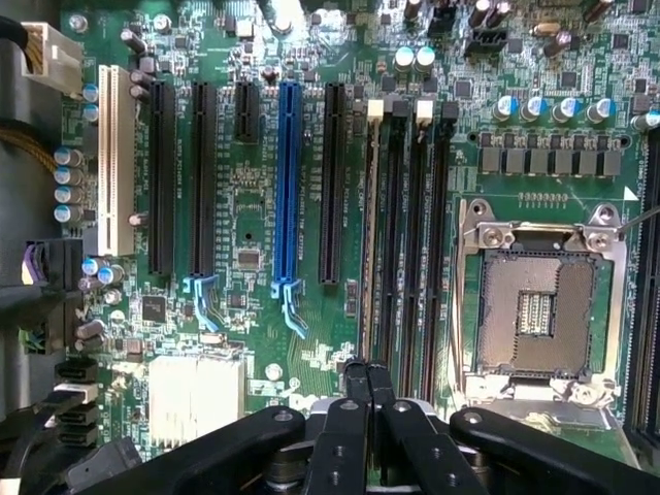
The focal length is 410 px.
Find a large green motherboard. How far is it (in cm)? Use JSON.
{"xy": [475, 208], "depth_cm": 18.7}
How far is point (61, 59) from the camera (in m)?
0.177
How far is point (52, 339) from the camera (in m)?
0.183
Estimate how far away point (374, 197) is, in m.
0.174
